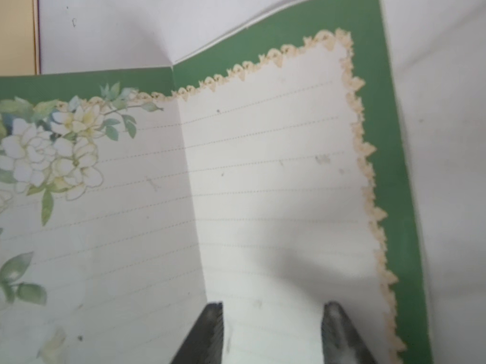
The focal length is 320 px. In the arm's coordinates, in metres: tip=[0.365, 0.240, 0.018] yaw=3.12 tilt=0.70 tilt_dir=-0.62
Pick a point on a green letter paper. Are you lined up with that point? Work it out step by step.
Green letter paper: at (270, 175)
Going straight down, the gripper lands at: (293, 305)
Error right in the picture ≈ -0.010 m
Error up in the picture ≈ 0.040 m
Picture right, in the arm's axes = (cos(yaw), sin(yaw)) = (cos(3.12), sin(3.12)) = (-1.000, 0.022)
Picture up, in the arm's axes = (-sin(yaw), cos(yaw)) = (-0.022, -1.000)
Move = error right × picture right + error up × picture up = -0.010 × (-1.000, 0.022) + 0.040 × (-0.022, -1.000) = (0.009, -0.040) m
Target = tip + move = (0.365, 0.240) + (0.009, -0.040) = (0.374, 0.200) m
Distance to move = √(0.009² + (-0.040)²) = 0.041 m
Lined up (within 0.02 m)? 0.041 ≥ 0.02, so no
